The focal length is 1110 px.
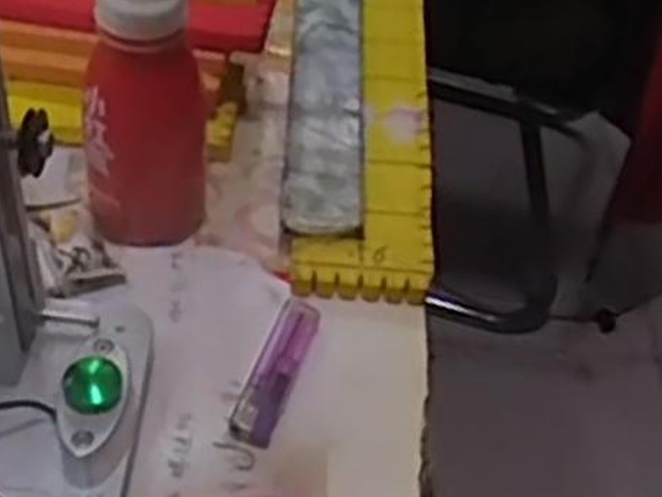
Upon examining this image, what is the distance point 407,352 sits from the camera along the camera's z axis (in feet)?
1.734

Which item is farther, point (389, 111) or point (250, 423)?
point (389, 111)

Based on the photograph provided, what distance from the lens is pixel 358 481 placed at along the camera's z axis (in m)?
0.470

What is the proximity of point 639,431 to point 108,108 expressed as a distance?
1.109 meters

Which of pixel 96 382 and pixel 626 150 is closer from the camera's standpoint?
pixel 96 382

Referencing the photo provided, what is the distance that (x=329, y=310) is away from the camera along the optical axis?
53.5 centimetres

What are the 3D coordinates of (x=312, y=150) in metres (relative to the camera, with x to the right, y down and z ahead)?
(-0.010, -0.052, 0.590)

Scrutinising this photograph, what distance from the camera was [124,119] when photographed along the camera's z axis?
515 mm

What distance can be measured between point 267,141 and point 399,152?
76 millimetres

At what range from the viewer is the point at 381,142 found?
0.607 meters

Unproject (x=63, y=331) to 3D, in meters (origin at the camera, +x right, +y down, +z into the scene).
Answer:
(-0.119, 0.037, 0.488)

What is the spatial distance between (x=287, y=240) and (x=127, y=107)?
106 mm

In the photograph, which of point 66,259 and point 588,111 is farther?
point 588,111

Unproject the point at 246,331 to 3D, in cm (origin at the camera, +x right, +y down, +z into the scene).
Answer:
(-4.0, 3.9, 52.2)

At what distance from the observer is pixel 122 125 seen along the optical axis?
51.6 cm

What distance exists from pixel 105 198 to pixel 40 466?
0.493ft

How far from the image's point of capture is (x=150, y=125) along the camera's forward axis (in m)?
0.524

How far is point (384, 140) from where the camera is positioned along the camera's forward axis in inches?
24.02

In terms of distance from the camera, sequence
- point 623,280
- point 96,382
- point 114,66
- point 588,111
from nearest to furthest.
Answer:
point 96,382 < point 114,66 < point 588,111 < point 623,280

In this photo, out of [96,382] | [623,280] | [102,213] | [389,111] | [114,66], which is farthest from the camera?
[623,280]

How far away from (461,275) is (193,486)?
3.193 feet

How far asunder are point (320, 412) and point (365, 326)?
0.058m

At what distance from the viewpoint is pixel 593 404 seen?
145.5 centimetres
